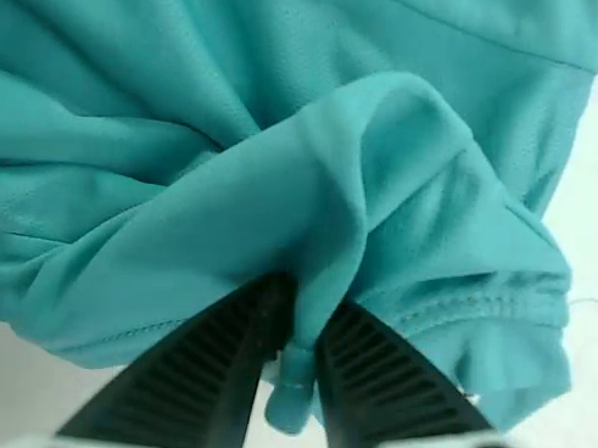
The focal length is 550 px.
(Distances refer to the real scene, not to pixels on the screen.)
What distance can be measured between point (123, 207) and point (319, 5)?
0.069 metres

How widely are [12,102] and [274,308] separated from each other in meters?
0.080

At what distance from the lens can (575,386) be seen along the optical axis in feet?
0.569

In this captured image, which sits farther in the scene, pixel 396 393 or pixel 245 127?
pixel 245 127

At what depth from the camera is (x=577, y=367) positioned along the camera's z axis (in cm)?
17.1

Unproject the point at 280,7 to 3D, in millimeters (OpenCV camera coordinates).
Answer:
(-4, -50, 128)

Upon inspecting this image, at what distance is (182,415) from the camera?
3.48 inches

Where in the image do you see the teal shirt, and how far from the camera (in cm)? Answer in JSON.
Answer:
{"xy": [222, 66], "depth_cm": 13.6}

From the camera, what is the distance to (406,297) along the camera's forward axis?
13.2 cm

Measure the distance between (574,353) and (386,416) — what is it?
10.9 centimetres

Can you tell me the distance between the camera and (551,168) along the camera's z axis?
13.5cm

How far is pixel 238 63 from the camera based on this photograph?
0.136 m

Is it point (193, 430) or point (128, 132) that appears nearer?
point (193, 430)

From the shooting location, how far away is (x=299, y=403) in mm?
127

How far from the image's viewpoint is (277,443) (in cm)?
18.9

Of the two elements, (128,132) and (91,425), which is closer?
(91,425)

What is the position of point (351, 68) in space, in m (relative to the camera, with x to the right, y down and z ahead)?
(0.013, -0.038, 0.133)
